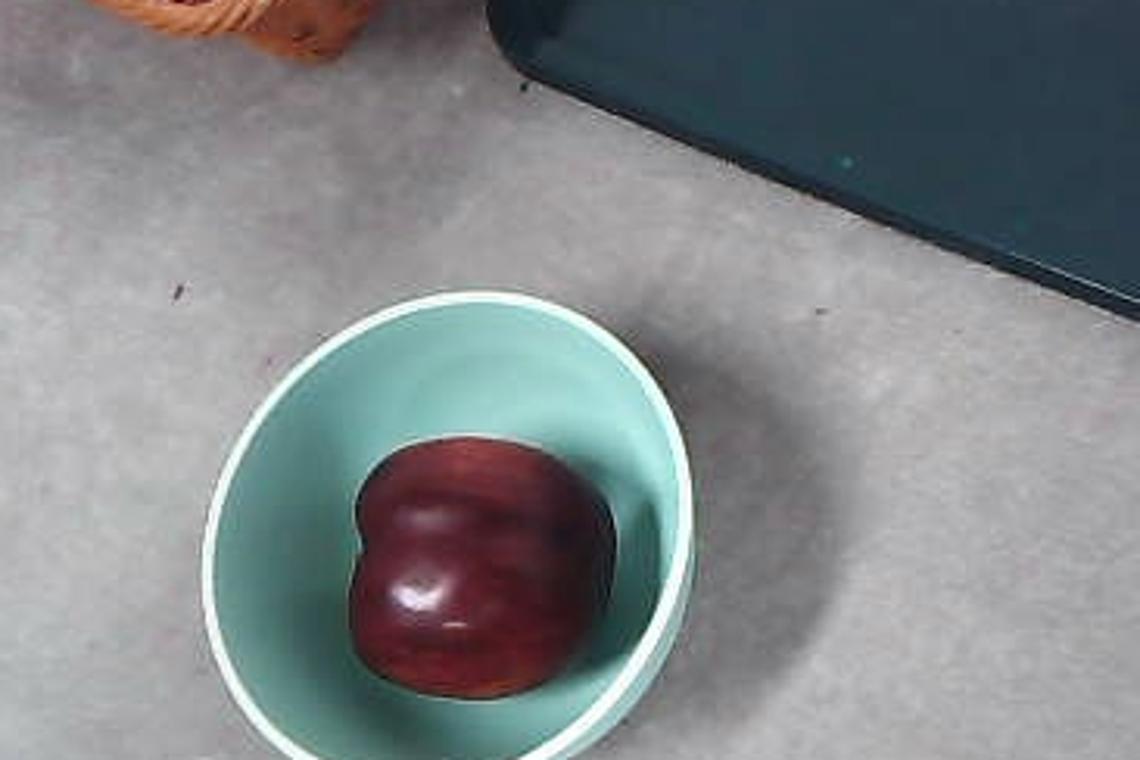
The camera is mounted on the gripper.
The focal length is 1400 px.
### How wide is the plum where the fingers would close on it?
~6.0 cm

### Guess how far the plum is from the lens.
~31.2 cm

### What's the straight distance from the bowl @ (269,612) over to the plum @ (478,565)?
~6.5 cm

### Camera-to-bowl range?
~34.7 cm

